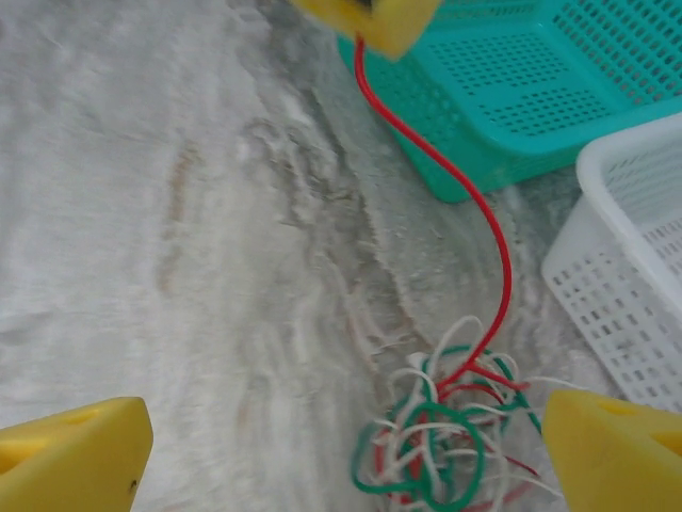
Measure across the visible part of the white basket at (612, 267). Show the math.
Real size: about 15.5 cm
Edges: (612, 134), (612, 374)
Size in the image = 374 - 134 = 240 px
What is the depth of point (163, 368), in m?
0.228
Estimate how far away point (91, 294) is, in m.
0.238
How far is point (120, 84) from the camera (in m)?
0.318
